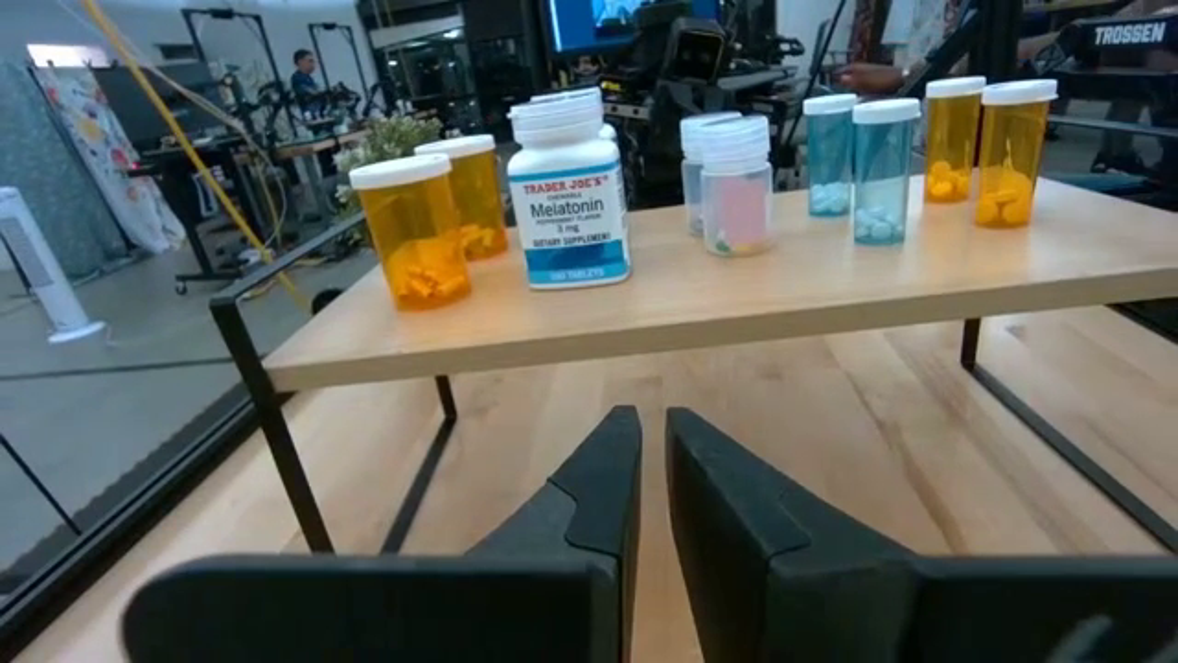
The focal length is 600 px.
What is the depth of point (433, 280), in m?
0.284
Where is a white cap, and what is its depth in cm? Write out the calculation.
Pixel: (402, 172)
Edge pixels: (350, 182), (449, 162)
Size in the image = √((449 - 350)² + (182 - 162)²) = 101 px
True size ≈ 4.4 cm
Depth = focal length × true size / size in the image = 600 × 4.4 / 101 = 26.1 cm
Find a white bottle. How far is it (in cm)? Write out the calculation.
Pixel: (565, 164)
Edge pixels: (555, 99), (578, 286)
Size in the image = √((578 - 555)² + (286 - 99)²) = 188 px
True size ≈ 8.2 cm
Depth = focal length × true size / size in the image = 600 × 8.2 / 188 = 26.2 cm
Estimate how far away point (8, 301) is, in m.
4.106
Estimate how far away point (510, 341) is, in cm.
23.9
